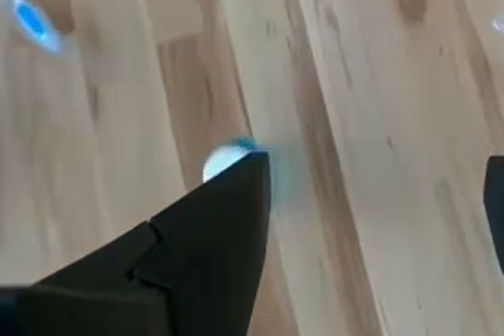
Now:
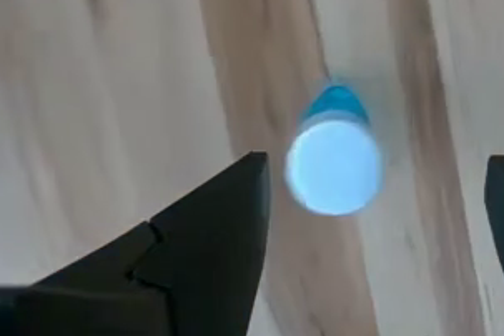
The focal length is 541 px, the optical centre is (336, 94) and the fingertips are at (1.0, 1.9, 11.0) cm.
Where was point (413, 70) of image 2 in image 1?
[314, 141]
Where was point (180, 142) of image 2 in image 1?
[149, 200]
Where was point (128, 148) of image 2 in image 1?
[114, 207]
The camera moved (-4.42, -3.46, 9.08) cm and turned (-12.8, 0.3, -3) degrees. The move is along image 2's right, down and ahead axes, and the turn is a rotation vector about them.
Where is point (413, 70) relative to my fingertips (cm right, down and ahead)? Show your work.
Same point in image 1: (314, 141)
Lens distortion: small
With the camera's turn undone = (314, 141) rotated by (12.8, -0.3, 3) degrees = (312, 18)
Shift in x = 312 - 413 = -101 px
Pixels from centre = 312 - 336 = -24 px
Depth = (focal length * move right - pixels from centre * move ahead) / shift = (541 * (-4.42) - (-24) * 9.08) / (-101) = (-2391.22 - (-217.92)) / (-101) = -2173.3 / (-101) = 21.5 cm
Right of the camera = (x - centre x) * depth / focal length = (413 - 336) * 21.5 / 541 = 3.1 cm
Down from the camera = (y - centre y) * depth / focal length = (70 - 94) * 21.5 / 541 = -1.0 cm
Offset = (right, down, depth) - fingertips = (3.1, -1.0, 21.5) - (1.0, 1.9, 11.0) = (2.1, -2.9, 10.5) cm
If I closed now, would that point be between the fingertips? no
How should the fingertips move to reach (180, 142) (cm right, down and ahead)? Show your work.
Same point in image 1: (149, 200)
Lens distortion: small
With the camera's turn undone = (149, 200) rotated by (12.8, -0.3, 3) degrees = (147, 68)
Shift in y = 68 - 142 = -74 px
Pixels from centre = 68 - 94 = -26 px
Depth = (focal length * move down - pixels from centre * move ahead) / shift = (541 * (-3.46) - (-26) * 9.08) / (-74) = (-1871.86 - (-236.08)) / (-74) = -1635.78 / (-74) = 22.1 cm
Right of the camera = (x - centre x) * depth / focal length = (180 - 336) * 22.1 / 541 = -6.4 cm
Down from the camera = (y - centre y) * depth / focal length = (142 - 94) * 22.1 / 541 = 2.0 cm
Offset = (right, down, depth) - fingertips = (-6.4, 2.0, 22.1) - (1.0, 1.9, 11.0) = (-7.4, 0.1, 11.1) cm
If I closed now, would that point be between the fingertips? no
